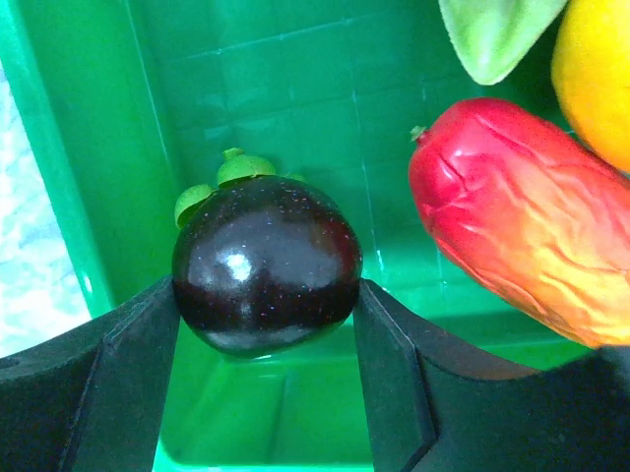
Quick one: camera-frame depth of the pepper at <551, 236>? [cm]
Roughly 12.7 cm from the viewpoint.
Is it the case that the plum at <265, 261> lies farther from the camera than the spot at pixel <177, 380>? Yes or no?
no
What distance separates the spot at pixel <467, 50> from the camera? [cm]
It's about 12.4 cm away.
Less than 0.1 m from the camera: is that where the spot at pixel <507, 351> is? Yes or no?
no
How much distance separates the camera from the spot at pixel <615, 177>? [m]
The camera is 0.131 m from the spot at pixel <615, 177>.
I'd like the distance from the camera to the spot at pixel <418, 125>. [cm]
Roughly 16.8 cm from the viewpoint.
